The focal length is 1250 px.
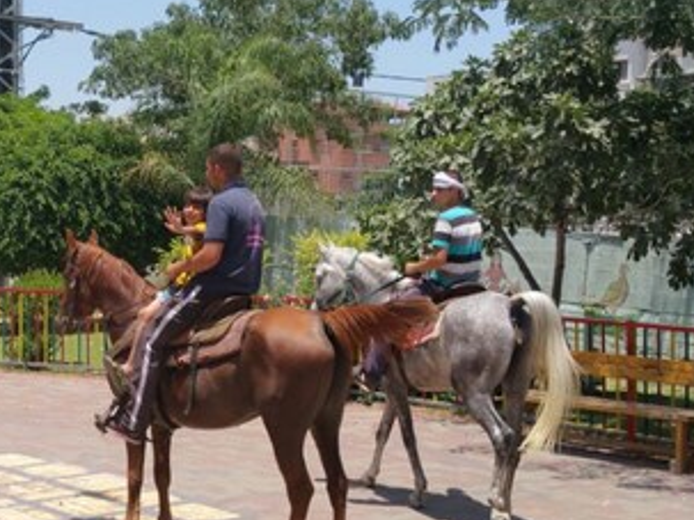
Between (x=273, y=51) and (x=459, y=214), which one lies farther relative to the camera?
(x=273, y=51)

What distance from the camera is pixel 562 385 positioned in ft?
30.0

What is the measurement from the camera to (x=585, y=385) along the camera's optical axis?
527 inches

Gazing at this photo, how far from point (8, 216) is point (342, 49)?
10.3 m

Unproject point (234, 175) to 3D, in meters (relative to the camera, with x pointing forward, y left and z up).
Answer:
(7.83, 0.70, 0.53)

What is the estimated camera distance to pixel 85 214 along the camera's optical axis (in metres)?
25.2

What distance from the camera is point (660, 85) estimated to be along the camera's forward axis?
13.1 m

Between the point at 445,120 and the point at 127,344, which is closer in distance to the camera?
the point at 127,344

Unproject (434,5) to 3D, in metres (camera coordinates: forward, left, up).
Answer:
(12.83, -0.87, 2.57)

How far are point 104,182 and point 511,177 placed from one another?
47.8 ft

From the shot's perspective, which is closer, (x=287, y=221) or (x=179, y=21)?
(x=287, y=221)

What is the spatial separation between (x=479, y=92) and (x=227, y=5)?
20413mm

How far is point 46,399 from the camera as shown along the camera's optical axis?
14844 millimetres

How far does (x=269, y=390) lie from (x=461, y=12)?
21.8 ft

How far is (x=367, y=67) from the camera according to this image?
31.6m

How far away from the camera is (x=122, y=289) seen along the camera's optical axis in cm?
818

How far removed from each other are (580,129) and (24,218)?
15190 millimetres

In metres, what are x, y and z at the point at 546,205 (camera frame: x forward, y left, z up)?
(12.87, -1.98, 0.55)

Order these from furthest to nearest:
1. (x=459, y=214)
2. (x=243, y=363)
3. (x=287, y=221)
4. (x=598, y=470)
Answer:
(x=287, y=221)
(x=598, y=470)
(x=459, y=214)
(x=243, y=363)

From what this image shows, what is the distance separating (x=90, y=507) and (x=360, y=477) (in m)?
2.46

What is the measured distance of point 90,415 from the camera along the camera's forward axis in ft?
44.7

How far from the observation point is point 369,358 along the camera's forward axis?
33.8 feet

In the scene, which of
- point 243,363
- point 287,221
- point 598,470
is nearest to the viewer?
point 243,363
